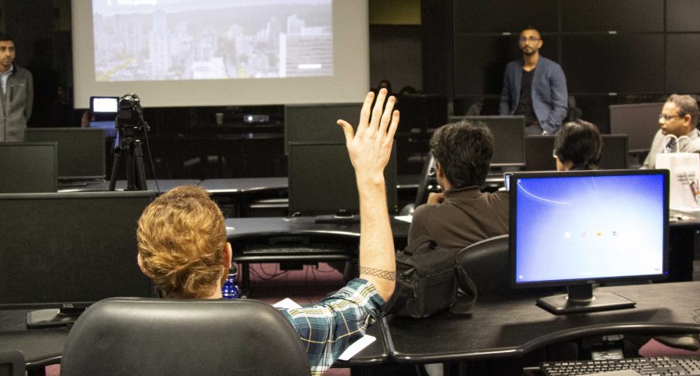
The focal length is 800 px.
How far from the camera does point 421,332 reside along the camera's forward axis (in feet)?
7.25

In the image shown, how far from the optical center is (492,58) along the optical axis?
7.25m

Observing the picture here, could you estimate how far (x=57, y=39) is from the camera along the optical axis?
727 cm

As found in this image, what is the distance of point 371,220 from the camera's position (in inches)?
64.4

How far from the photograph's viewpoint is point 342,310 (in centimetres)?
161

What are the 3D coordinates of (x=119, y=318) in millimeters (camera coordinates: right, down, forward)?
(-372, 210, 1302)

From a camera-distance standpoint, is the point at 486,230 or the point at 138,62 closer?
the point at 486,230

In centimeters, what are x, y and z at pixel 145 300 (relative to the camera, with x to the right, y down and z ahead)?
(-34, 18, 132)

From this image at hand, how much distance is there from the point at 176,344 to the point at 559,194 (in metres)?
1.47

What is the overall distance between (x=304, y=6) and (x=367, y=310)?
6034mm

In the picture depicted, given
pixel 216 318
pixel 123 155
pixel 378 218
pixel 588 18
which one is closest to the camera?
pixel 216 318

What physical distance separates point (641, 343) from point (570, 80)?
444 cm

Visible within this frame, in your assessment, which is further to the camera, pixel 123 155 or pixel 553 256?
pixel 123 155

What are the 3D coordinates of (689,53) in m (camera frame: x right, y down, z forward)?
(3.16, -1.26, 7.40)

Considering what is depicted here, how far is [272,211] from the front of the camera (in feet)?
19.4

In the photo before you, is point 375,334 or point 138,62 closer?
point 375,334

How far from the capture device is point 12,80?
676 centimetres

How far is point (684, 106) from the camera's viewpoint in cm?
458

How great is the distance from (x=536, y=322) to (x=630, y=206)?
51 centimetres

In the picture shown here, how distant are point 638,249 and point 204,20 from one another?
5.57 metres

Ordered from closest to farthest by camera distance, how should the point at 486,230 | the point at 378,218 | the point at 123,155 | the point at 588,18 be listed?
the point at 378,218, the point at 486,230, the point at 123,155, the point at 588,18

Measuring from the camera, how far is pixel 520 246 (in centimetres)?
239

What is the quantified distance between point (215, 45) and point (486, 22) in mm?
2479
